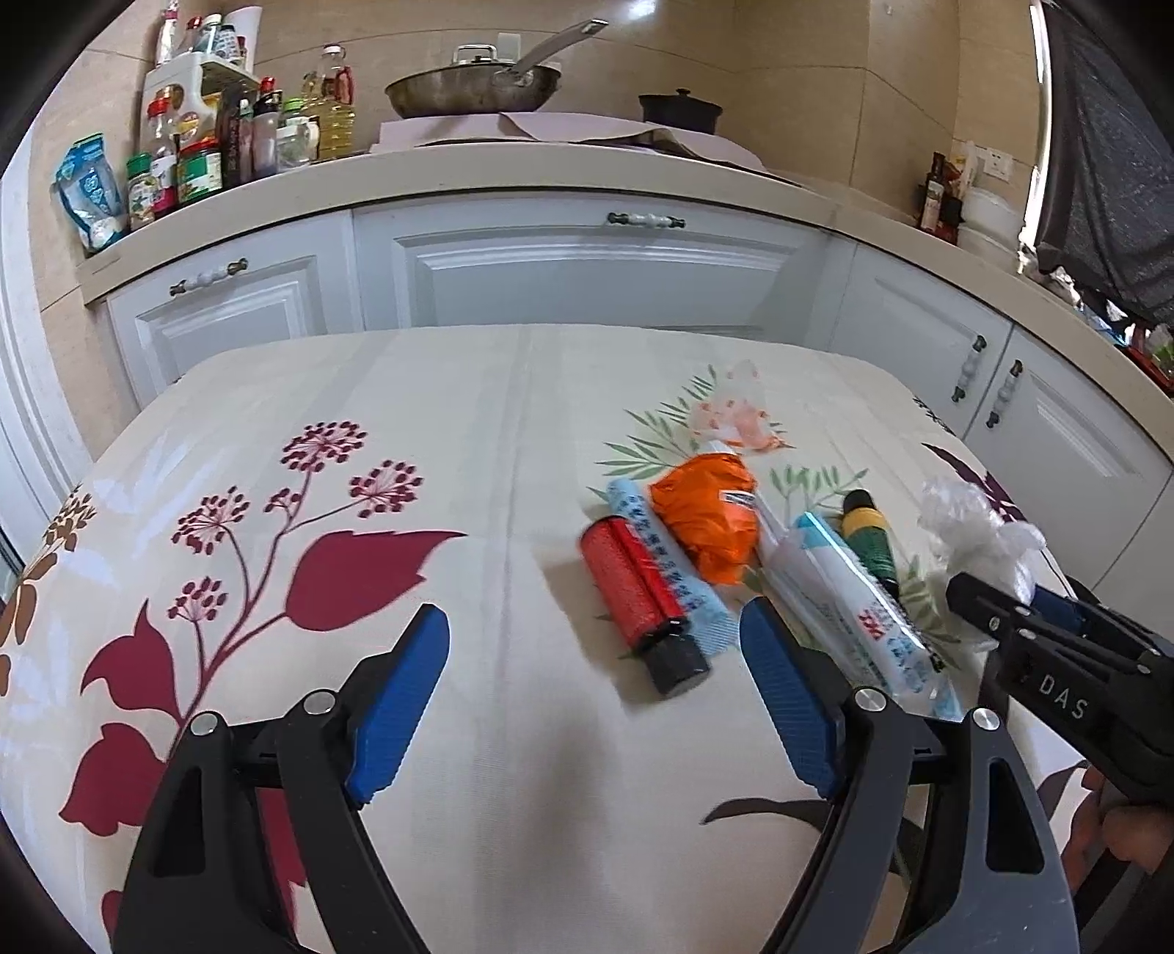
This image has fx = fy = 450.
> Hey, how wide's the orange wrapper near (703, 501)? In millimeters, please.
36
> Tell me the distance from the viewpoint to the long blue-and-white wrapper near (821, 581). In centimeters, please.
15.5
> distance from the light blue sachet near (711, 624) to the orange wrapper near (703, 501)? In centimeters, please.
4.8
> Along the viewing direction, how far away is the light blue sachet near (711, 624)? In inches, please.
6.3
